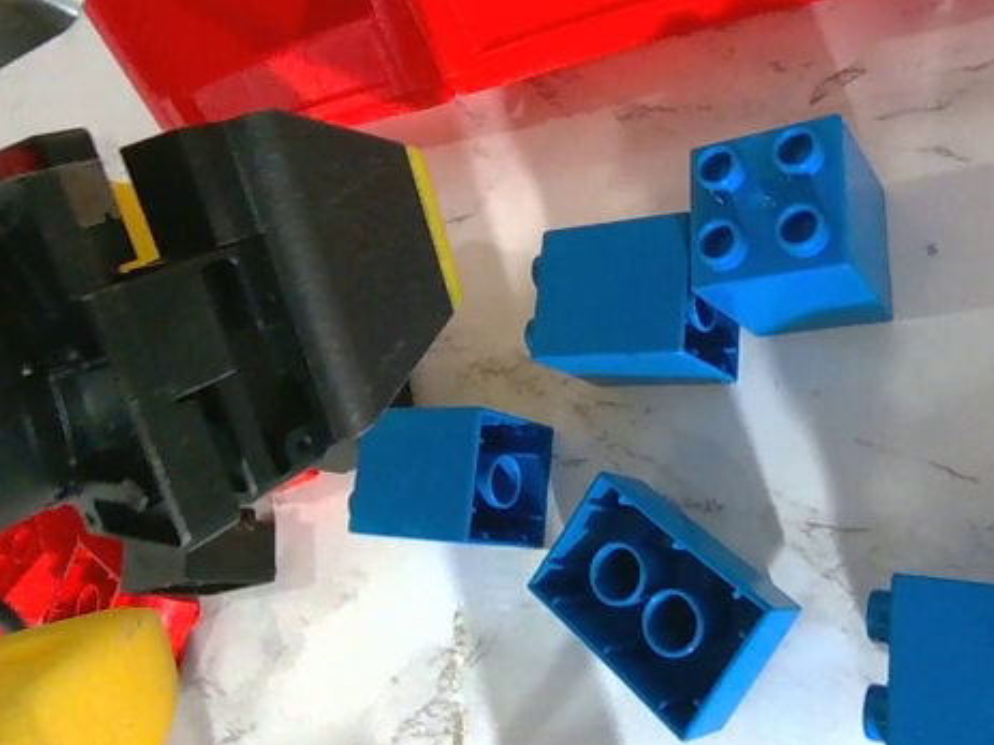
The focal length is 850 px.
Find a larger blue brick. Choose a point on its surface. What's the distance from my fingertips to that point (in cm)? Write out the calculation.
Where the fingertips would meet: at (588, 659), depth ≈ 9.3 cm
Larger blue brick: at (681, 617), depth ≈ 17.6 cm
Ahead = object depth - fingertip depth = 17.6 - 9.3 = 8.3 cm
Right of the fingertips ≈ 2.0 cm
Down from the fingertips ≈ 2.3 cm
Total distance = sqrt(ahead^2 + right^2 + down^2) = sqrt(8.3^2 + 2.0^2 + 2.3^2) = 8.8 cm
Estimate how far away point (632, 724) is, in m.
0.19
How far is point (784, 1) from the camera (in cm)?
18.7
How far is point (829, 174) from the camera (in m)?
0.16
